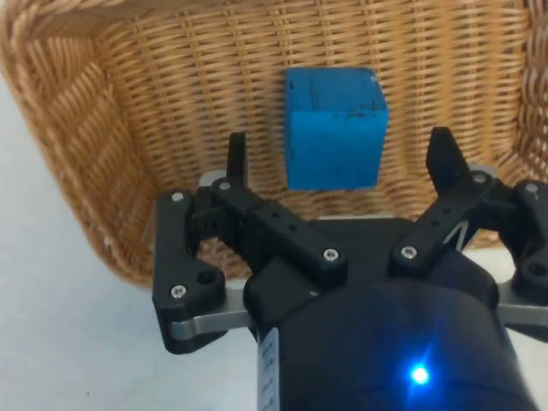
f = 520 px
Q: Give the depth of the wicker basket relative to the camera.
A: About 31.1 cm.
